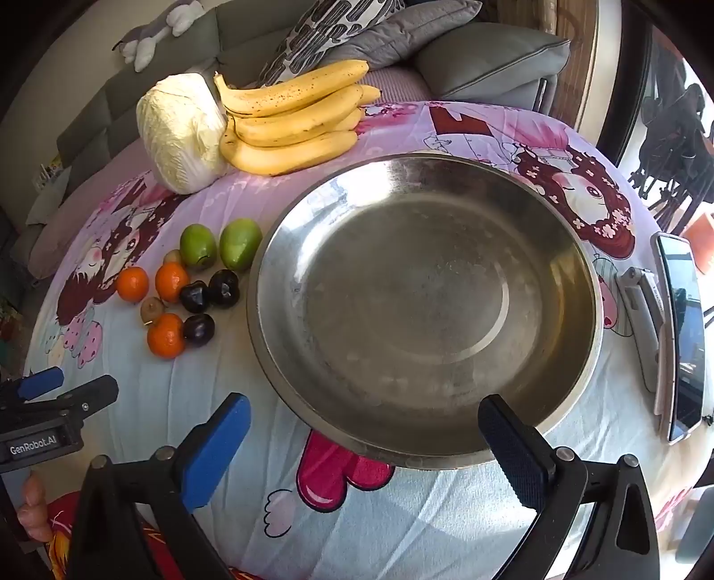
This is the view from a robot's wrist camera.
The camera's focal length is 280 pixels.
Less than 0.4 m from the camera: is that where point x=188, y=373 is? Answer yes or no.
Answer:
Yes
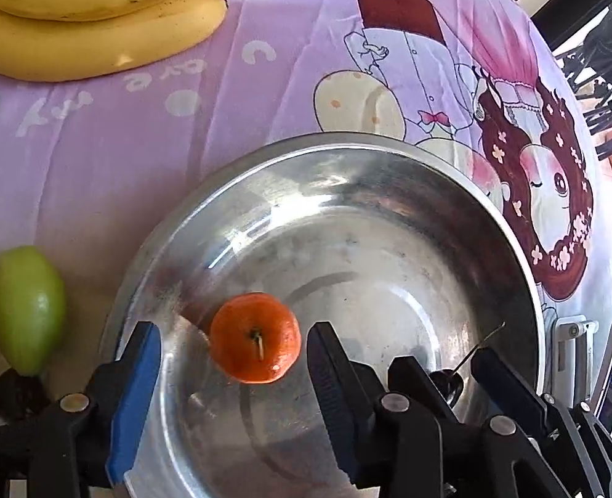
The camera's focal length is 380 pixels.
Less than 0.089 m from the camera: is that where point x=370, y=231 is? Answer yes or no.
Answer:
No
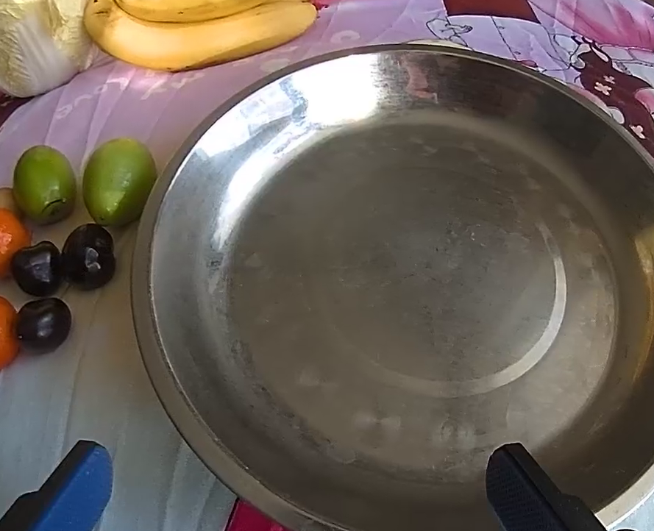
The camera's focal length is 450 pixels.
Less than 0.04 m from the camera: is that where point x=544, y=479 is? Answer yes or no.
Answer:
No
